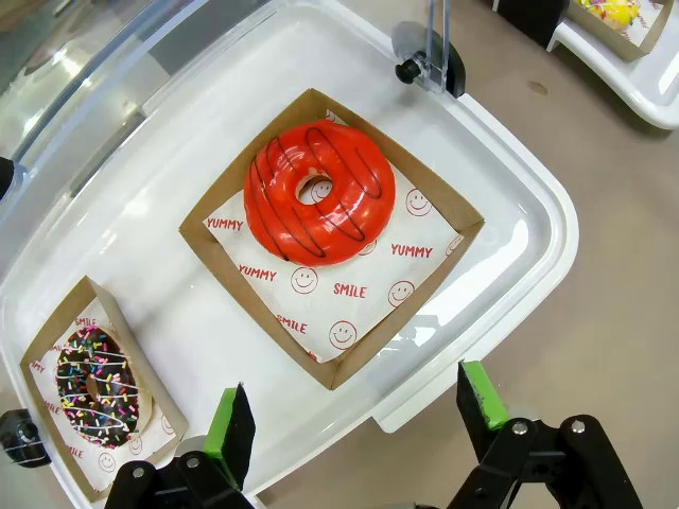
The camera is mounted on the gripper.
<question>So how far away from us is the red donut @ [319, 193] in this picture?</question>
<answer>9.2 inches.</answer>
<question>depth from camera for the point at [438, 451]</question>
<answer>8.8 inches.</answer>
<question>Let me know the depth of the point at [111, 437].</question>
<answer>9.1 inches.</answer>
